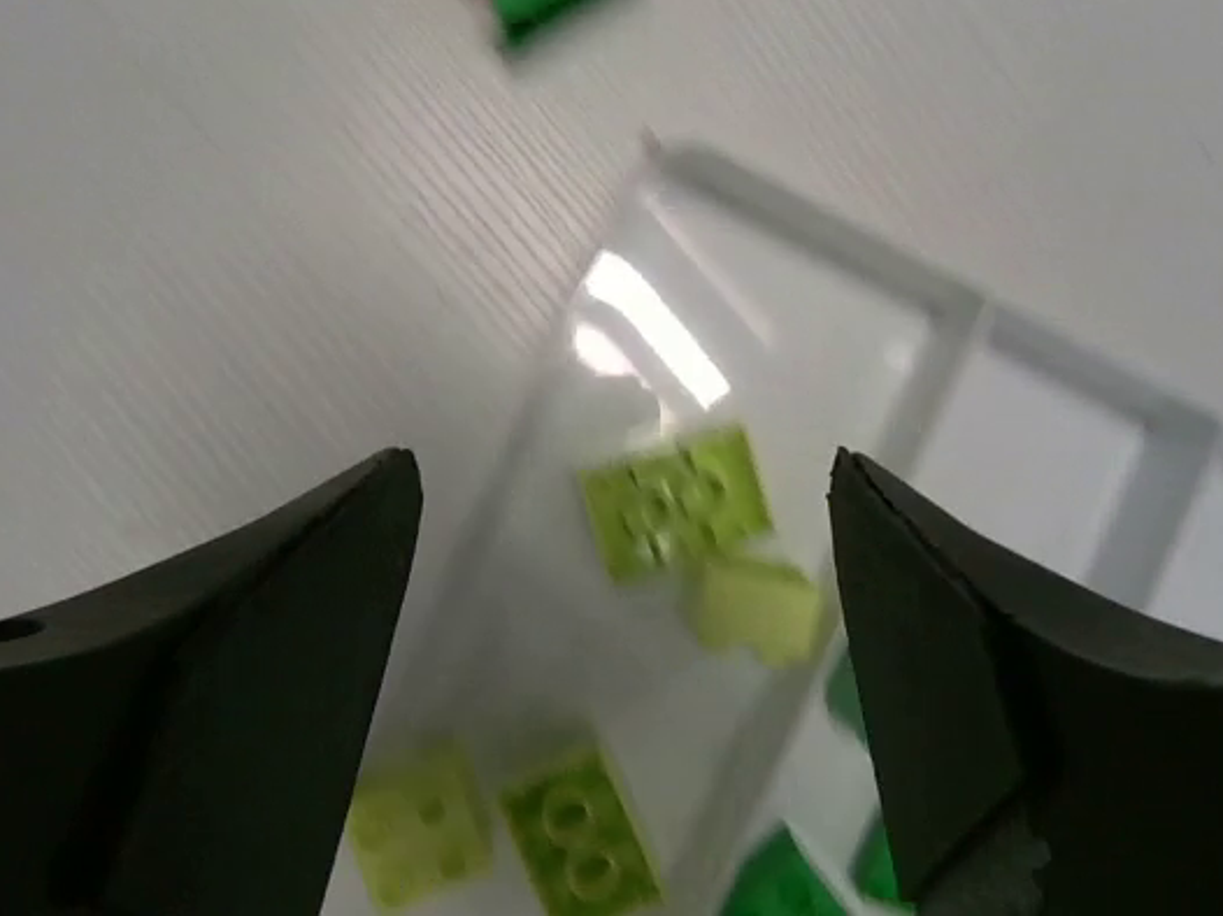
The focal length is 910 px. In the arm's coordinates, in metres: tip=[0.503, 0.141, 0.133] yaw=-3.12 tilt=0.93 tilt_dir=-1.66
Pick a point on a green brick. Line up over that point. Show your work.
Green brick: at (575, 833)
Going straight down, the gripper lands at: (581, 444)
Error right in the image ≈ -0.002 m
Error up in the image ≈ -0.102 m
Image right, in the arm's axes = (cos(yaw), sin(yaw)) = (cos(-3.12), sin(-3.12)) = (-1.000, -0.022)
Image up, in the arm's axes = (-sin(yaw), cos(yaw)) = (0.022, -1.000)
Move = error right × image right + error up × image up = -0.002 × (-1.000, -0.022) + (-0.102) × (0.022, -1.000) = (0.000, 0.102) m
Target = tip + move = (0.503, 0.141) + (0.000, 0.102) = (0.503, 0.243) m
Length of the move = √(0.000² + 0.102²) = 0.102 m
Lined up before moving (within 0.02 m)? 0.102 ≥ 0.02, so no
